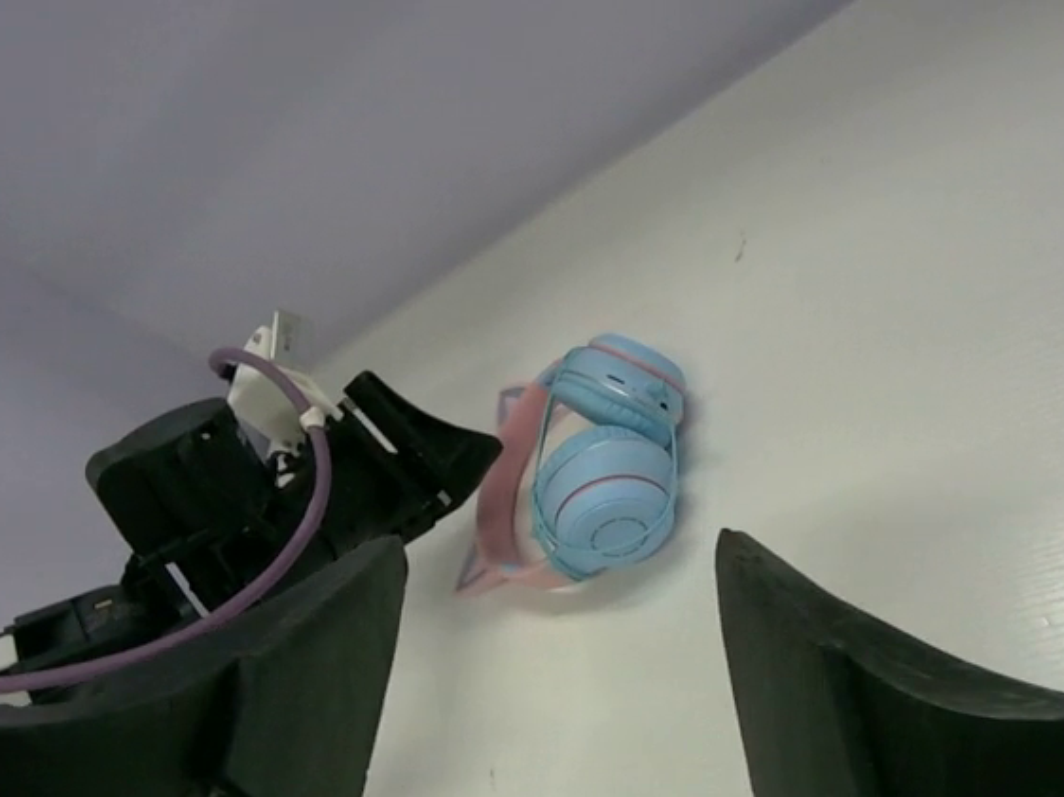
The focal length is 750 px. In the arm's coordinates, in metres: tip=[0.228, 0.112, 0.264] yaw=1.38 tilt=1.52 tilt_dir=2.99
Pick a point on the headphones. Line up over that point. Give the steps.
Headphones: at (604, 489)
Where the gripper would land: (964, 774)
Error right in the picture: about -0.119 m
Error up in the picture: about 0.153 m
Picture right, in the arm's axes = (cos(yaw), sin(yaw)) = (cos(1.38), sin(1.38)) = (0.190, 0.982)
Picture up, in the arm's axes = (-sin(yaw), cos(yaw)) = (-0.982, 0.190)
Move = error right * picture right + error up * picture up = -0.119 * (0.190, 0.982) + 0.153 * (-0.982, 0.190) = (-0.173, -0.088) m
New position = tip + move = (0.228, 0.112) + (-0.173, -0.088) = (0.055, 0.024) m
Distance to move = sqrt((-0.173)^2 + (-0.088)^2) = 0.194 m
Lined up before moving (within 0.02 m)? 0.194 >= 0.02, so no
